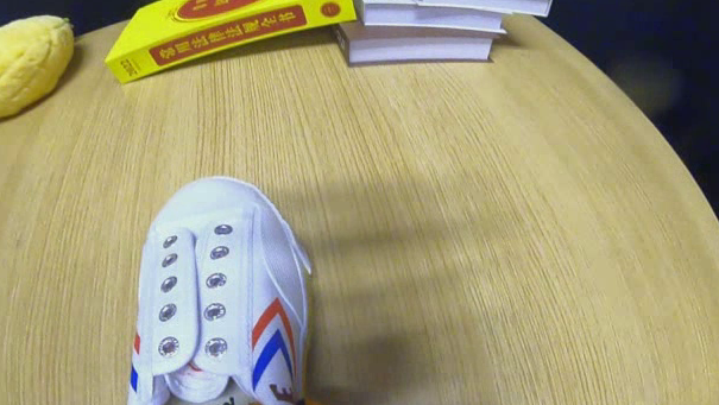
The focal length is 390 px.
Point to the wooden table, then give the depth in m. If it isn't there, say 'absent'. (523, 278), 0.222 m
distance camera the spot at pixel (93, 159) 0.271 m.
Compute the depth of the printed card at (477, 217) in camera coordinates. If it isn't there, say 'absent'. absent
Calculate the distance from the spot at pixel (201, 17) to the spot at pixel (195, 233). 0.290 m.
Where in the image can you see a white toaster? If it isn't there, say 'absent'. absent
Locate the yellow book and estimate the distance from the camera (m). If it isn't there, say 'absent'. (229, 17), 0.312 m
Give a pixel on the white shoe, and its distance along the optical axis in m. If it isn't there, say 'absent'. (214, 302), 0.141 m
